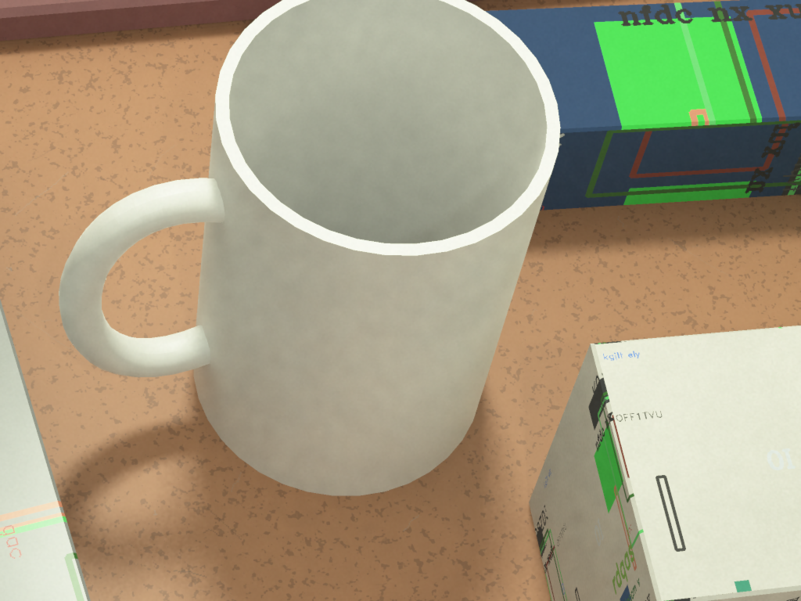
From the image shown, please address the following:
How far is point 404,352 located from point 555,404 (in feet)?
0.302

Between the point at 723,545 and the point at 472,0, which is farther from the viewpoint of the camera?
the point at 472,0

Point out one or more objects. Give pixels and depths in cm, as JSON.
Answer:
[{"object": "mug", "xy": [315, 304], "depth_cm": 47.0}]

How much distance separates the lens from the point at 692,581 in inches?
17.73

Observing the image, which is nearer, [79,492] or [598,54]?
[79,492]

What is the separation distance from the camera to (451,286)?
1.526ft

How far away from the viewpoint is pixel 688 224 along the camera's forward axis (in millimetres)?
604

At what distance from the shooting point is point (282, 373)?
0.499m

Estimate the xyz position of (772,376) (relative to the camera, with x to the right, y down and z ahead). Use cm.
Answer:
(8.5, 1.7, 48.1)

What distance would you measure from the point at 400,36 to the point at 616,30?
0.106 m

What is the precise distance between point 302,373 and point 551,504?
0.076 m

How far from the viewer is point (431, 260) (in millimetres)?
453

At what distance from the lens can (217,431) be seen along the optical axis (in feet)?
1.792

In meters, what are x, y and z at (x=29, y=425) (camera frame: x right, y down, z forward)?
(-0.088, 0.030, 0.500)

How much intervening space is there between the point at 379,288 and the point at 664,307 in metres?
0.150

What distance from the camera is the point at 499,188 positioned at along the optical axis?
51.8 centimetres

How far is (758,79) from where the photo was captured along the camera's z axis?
1.923 ft
